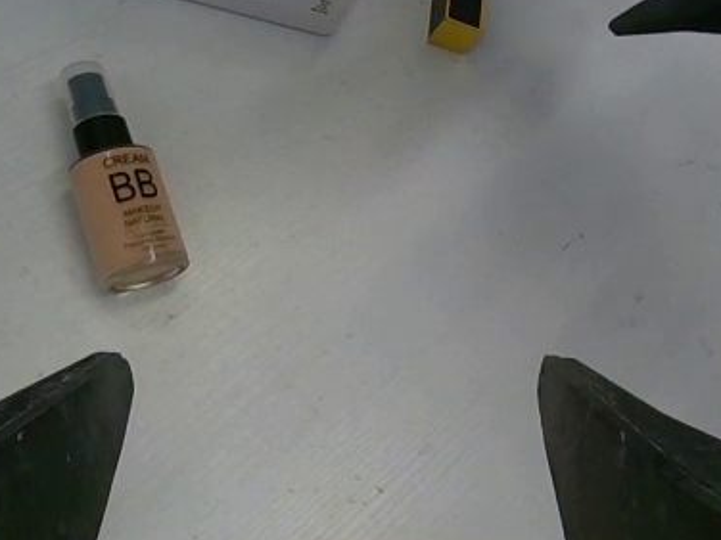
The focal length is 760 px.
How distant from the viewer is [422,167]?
1.295 ft

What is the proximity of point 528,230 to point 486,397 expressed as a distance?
0.317 ft

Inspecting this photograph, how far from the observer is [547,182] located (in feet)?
1.386

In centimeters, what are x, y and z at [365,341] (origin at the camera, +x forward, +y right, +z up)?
(35.5, 0.2, -3.4)

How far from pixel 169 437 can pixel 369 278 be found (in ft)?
0.392

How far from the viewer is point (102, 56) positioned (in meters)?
0.347

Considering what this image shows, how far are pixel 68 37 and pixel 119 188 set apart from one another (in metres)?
0.095

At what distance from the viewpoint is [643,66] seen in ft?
1.566

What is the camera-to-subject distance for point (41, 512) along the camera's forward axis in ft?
0.362

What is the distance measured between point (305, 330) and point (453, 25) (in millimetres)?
185

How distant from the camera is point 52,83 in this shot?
0.335m

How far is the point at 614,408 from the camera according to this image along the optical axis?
110 mm

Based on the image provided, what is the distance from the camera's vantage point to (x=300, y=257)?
0.355 metres

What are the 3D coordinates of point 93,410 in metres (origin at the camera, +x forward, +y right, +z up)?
(0.131, -0.047, -0.025)

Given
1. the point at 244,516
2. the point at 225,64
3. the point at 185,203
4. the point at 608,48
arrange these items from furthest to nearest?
the point at 608,48
the point at 225,64
the point at 185,203
the point at 244,516

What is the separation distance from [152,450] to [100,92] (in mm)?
151

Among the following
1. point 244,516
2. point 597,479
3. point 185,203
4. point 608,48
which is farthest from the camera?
point 608,48

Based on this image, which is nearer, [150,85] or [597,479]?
[597,479]

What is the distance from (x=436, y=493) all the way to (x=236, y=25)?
0.247 metres

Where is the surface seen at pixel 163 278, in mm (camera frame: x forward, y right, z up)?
(318, -83, -4)

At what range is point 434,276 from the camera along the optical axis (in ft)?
1.244

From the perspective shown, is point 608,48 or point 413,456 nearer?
point 413,456

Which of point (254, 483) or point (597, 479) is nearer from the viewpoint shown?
point (597, 479)
